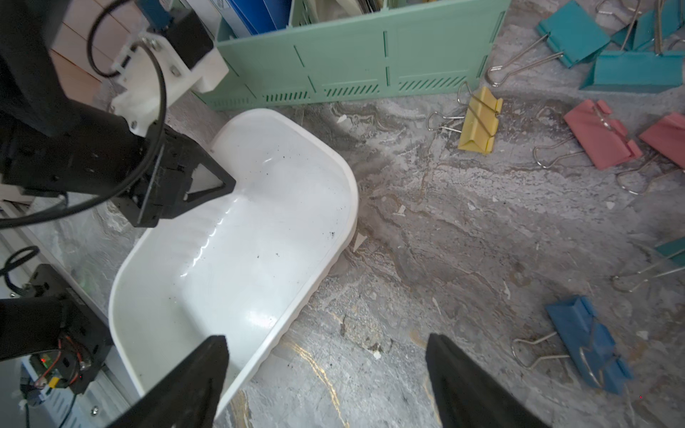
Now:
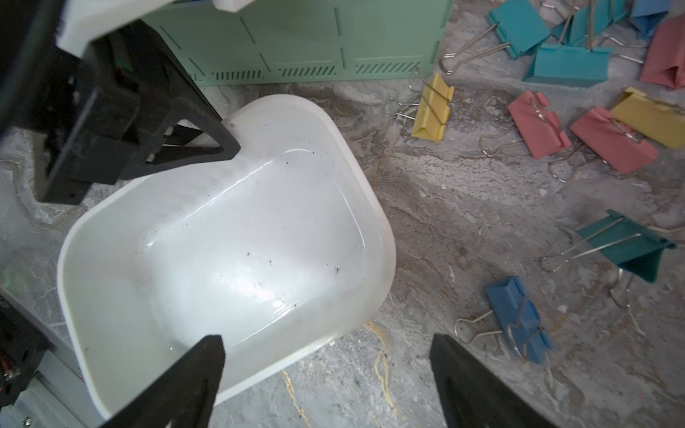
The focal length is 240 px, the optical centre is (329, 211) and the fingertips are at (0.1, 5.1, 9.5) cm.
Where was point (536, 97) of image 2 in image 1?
[597, 105]
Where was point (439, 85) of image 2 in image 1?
[487, 98]
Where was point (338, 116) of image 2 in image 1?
[381, 131]
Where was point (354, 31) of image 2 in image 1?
[401, 51]
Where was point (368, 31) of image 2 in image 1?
[415, 51]
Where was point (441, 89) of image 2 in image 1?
[489, 102]
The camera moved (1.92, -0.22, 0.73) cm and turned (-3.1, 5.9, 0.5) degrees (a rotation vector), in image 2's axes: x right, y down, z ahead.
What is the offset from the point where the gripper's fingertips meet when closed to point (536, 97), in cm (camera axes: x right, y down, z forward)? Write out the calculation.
Same point in image 1: (597, 105)
Lens distortion: small, but non-square pixels can throw off triangulation
Estimated depth ≈ 20.5 cm
Right of the camera ≈ 17.9 cm
Down from the camera ≈ -9.1 cm
Offset = (right, down, depth) − fingertips = (17.9, -9.1, 20.5) − (0.1, 5.1, 9.5) = (17.8, -14.2, 11.0) cm
Between the fingers? no
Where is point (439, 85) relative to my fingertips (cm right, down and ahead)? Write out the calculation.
Same point in image 1: (487, 98)
Lens distortion: small
Corrected for the turn = (487, 98) rotated by (3.1, -5.9, -0.5) degrees = (456, 88)
Shift in x = 456 − 439 = 17 px
Pixels from centre = 456 − 329 = 127 px
Depth = (focal length × move right − pixels from centre × move ahead) ÷ shift = (240 × 1.92 − 127 × 0.73) ÷ 17 = (460.8 − 92.71) ÷ 17 = 368.09 ÷ 17 = 21.7 cm
Right of the camera ≈ 10.0 cm
Down from the camera ≈ -10.5 cm
Offset = (right, down, depth) − fingertips = (10.0, -10.5, 21.7) − (0.1, 5.1, 9.5) = (9.9, -15.6, 12.2) cm
Between the fingers? no
